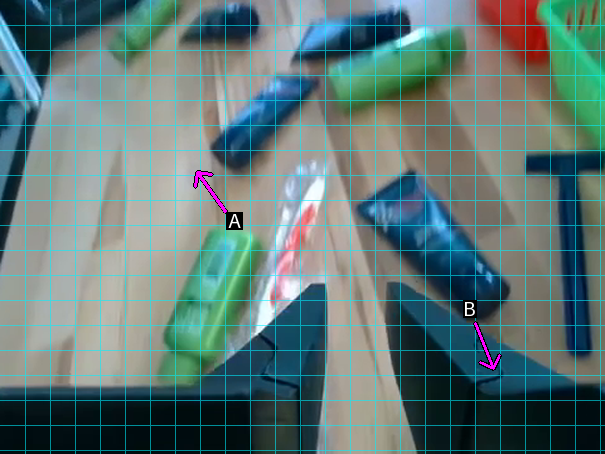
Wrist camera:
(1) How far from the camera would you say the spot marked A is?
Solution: The spot marked A lies at roughly 33.5 cm from the camera.
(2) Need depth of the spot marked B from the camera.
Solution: The spot marked B appears at a camera distance of 6.1 cm.
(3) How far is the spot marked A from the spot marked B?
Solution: Going straight from the spot marked A to the spot marked B covers 30.4 cm.
